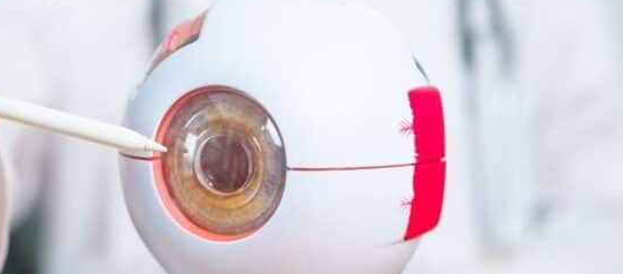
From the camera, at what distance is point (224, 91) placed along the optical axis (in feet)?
1.18

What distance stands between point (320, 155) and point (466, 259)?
0.58 m

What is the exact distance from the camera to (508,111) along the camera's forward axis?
0.95 meters

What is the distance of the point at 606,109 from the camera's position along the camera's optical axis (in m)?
0.98

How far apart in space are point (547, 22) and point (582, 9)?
0.11 feet

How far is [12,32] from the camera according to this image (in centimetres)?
83

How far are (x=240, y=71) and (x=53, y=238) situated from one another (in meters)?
0.63

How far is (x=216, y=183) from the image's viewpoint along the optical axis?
37cm

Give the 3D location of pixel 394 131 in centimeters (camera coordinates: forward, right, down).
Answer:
(37, 3, 0)

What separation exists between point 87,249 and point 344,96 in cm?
61

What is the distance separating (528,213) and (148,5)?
1.15 ft

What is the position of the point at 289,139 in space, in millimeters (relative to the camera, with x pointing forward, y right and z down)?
(352, -7, 1)

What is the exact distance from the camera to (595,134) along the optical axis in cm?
98

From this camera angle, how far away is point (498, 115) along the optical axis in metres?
0.94

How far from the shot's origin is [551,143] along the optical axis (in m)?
1.00

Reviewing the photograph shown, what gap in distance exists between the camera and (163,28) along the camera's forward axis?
91 centimetres

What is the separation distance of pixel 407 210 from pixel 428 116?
0.03m

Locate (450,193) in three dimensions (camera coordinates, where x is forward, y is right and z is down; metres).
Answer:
(0.92, 0.11, 0.04)

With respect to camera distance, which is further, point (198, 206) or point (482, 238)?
point (482, 238)

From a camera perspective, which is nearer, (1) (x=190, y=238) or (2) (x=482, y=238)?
(1) (x=190, y=238)

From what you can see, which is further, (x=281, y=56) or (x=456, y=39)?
(x=456, y=39)
